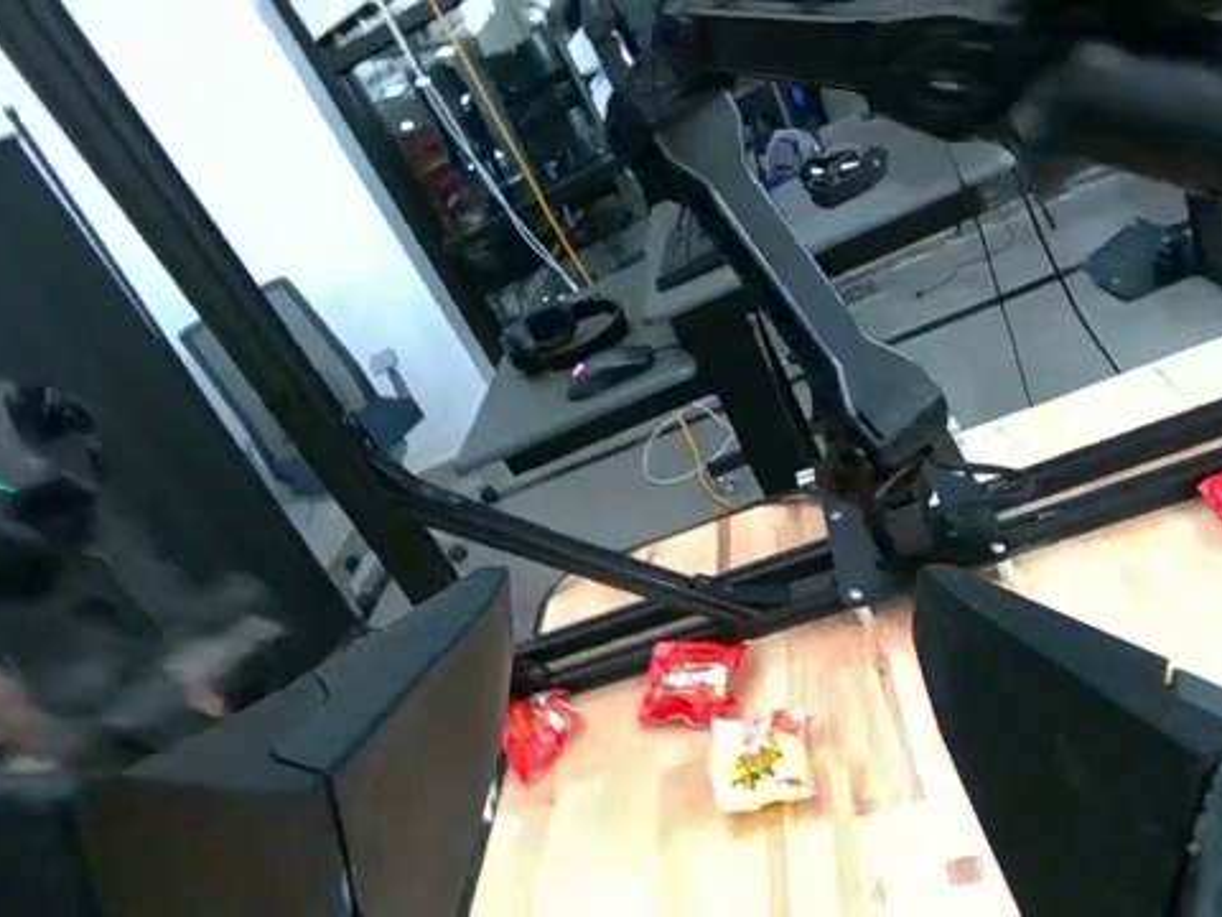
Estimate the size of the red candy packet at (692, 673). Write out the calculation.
True size ≈ 6.6 cm
Endpoints: (690, 724), (694, 642)
Apparent size = √((694 - 690)² + (724 - 642)²) = 82 px
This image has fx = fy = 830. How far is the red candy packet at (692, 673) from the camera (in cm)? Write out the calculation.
Distance from the camera = focal length · true size / apparent size = 830 · 6.6 / 82 = 66.8 cm
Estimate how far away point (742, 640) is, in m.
0.661
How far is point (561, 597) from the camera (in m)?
0.821
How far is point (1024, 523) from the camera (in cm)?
61.0
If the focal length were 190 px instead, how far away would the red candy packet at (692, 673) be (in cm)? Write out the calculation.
Distance from the camera = focal length · true size / apparent size = 190 · 6.6 / 82 = 15.3 cm
